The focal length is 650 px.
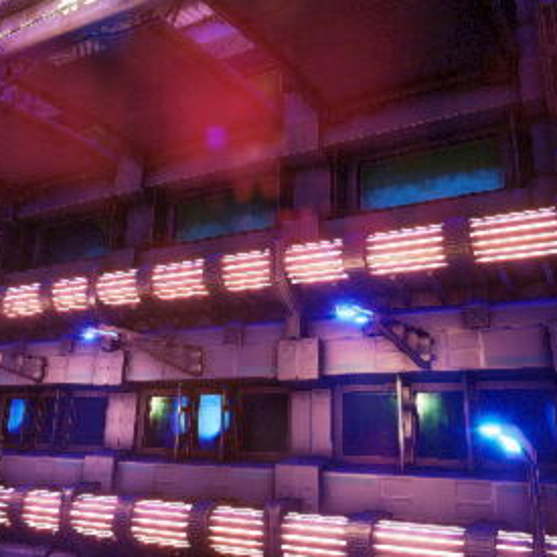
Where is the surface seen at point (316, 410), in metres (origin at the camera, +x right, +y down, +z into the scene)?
(0.74, 2.43, 12.82)

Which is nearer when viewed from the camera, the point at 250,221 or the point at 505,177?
the point at 505,177

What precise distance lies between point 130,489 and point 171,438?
4.28ft

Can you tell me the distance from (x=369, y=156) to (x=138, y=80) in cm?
500

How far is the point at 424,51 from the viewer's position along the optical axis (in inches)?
449

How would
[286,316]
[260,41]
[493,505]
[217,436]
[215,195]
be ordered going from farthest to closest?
[215,195] > [217,436] > [286,316] > [260,41] > [493,505]

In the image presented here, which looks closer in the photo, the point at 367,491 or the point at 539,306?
the point at 539,306

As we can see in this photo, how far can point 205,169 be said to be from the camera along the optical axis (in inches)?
594

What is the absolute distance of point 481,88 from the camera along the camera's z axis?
38.8 feet

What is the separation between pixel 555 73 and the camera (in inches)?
428

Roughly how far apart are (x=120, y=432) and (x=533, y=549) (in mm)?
9385

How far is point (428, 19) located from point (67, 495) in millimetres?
11711

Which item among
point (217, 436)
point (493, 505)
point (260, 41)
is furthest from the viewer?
point (217, 436)

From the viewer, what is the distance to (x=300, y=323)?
496 inches

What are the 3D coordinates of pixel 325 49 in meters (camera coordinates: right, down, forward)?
(0.86, -4.25, 11.50)

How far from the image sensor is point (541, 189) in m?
10.8

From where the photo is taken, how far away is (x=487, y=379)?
11.3m

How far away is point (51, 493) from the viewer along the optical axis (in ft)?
47.8

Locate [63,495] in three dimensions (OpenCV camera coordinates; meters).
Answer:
(-4.44, 4.37, 14.04)

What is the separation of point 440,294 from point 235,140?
602 centimetres

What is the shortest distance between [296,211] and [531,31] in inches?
229

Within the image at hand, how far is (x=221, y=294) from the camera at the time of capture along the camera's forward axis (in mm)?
13259

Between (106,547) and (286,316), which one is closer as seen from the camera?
(286,316)
